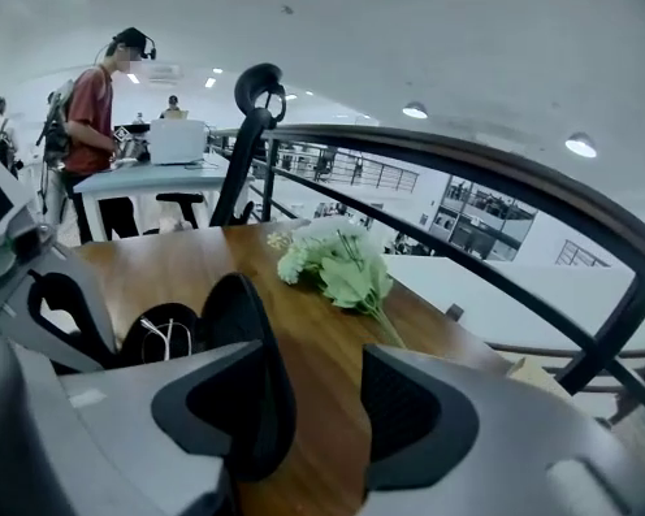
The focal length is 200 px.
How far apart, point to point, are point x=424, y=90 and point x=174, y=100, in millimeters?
5400 millimetres

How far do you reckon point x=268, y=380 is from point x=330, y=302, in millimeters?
178 millimetres

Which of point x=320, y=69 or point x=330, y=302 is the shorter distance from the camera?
Point x=330, y=302

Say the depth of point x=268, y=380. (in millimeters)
91 millimetres

